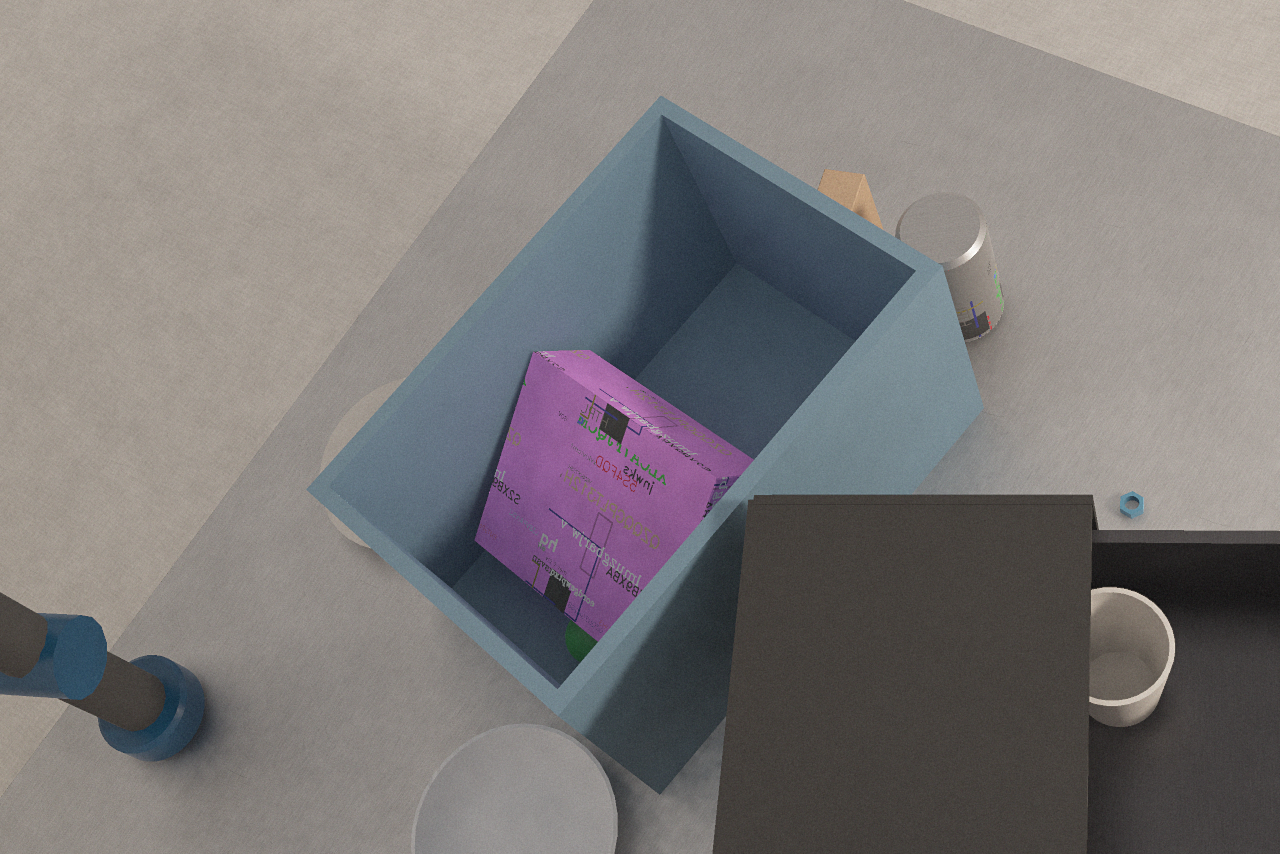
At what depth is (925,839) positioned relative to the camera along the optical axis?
3.073 feet

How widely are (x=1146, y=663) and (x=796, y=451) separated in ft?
0.83

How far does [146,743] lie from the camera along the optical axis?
53.06 inches

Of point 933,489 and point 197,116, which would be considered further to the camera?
point 197,116

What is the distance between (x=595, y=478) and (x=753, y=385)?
0.19m

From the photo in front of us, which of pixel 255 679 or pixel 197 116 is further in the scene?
pixel 197 116

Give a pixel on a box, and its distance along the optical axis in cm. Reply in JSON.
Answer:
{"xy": [598, 486], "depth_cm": 122.0}

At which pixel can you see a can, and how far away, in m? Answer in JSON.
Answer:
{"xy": [960, 254], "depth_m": 1.210}

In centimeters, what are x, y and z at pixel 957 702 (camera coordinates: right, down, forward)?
(18.1, 15.7, 96.3)

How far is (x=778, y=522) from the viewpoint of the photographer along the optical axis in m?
1.04

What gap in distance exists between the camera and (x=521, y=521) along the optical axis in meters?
1.28

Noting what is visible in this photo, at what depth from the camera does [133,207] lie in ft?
8.52

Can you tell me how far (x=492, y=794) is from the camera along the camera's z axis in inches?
50.11

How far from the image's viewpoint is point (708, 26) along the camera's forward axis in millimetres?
1523

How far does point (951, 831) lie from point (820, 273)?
0.47 meters

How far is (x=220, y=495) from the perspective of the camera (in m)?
2.32

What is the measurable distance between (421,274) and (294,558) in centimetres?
27.7

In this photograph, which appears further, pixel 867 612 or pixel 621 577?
pixel 621 577

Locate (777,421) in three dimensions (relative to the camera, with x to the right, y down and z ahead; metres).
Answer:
(0.108, -0.004, 1.333)
